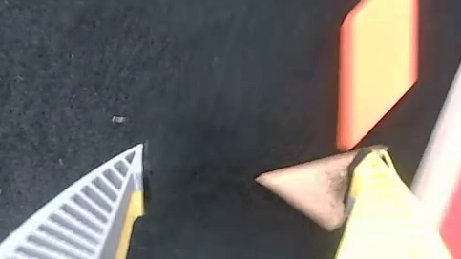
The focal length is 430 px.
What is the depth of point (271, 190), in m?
0.16
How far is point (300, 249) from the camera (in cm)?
16.3
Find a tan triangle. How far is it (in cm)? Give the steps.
Location: (303, 185)
Endpoints: (306, 163), (322, 226)
Apparent size = √((322 - 306)² + (226 - 163)²) = 65 px
Physical size ≈ 2.4 cm
Distance = focal length · physical size / apparent size = 430 · 2.4 / 65 = 15.9 cm
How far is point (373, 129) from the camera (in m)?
0.17
